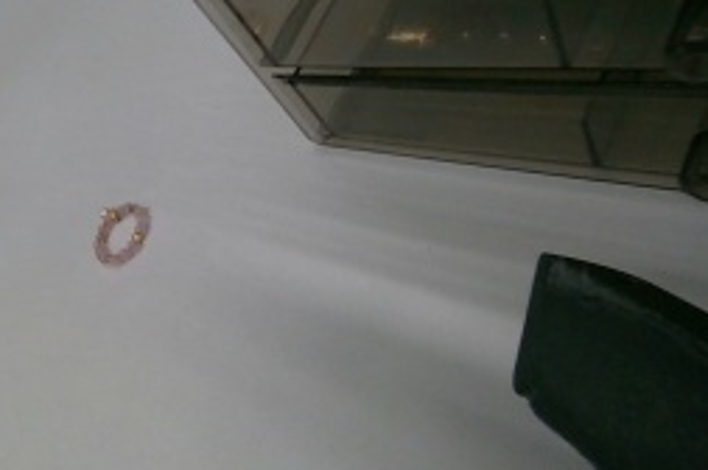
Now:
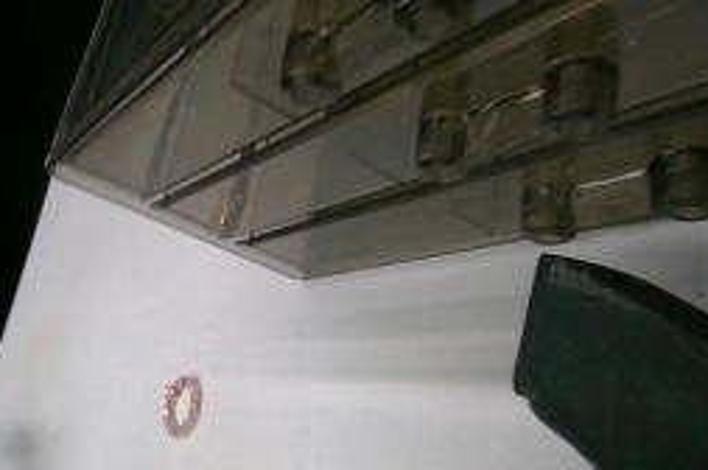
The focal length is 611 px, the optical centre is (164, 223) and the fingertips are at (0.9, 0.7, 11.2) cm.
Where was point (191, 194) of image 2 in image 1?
out of view
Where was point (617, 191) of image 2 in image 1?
out of view
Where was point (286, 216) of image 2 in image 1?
[344, 63]
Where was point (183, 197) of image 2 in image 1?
out of view
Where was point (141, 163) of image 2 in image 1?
out of view
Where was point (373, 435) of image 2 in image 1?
[360, 331]
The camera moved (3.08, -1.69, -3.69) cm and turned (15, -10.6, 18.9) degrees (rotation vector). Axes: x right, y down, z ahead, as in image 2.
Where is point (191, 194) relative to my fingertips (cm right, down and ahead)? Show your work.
Same point in image 1: out of view, so can't triangulate
Depth by eye ≈ 17.9 cm
Right of the camera = (x - centre x) · depth / focal length = (191 - 164) · 17.9 / 611 = 0.8 cm
Down from the camera = (y - centre y) · depth / focal length = (194 - 223) · 17.9 / 611 = -0.8 cm
Offset = (right, down, depth) - fingertips = (0.8, -0.8, 17.9) - (0.9, 0.7, 11.2) = (-0.1, -1.5, 6.7) cm
Between the fingers? no
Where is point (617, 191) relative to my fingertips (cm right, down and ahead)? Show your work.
Same point in image 1: out of view, so can't triangulate
Depth by eye ≈ 12.1 cm
Right of the camera = (x - centre x) · depth / focal length = (617 - 164) · 12.1 / 611 = 9.0 cm
Down from the camera = (y - centre y) · depth / focal length = (191 - 223) · 12.1 / 611 = -0.6 cm
Offset = (right, down, depth) - fingertips = (9.0, -0.6, 12.1) - (0.9, 0.7, 11.2) = (8.1, -1.3, 0.9) cm
Between the fingers? no
